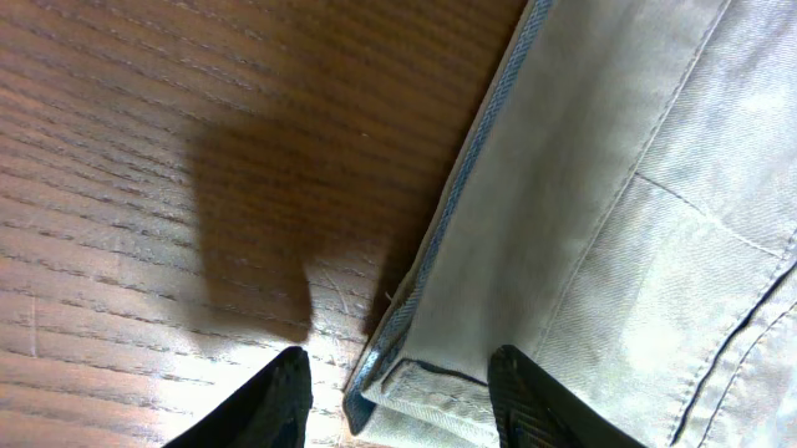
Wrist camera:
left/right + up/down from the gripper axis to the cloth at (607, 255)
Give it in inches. 2.0 in to the right and 0.9 in up.
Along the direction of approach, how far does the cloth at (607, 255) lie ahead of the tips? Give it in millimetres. 15 mm.
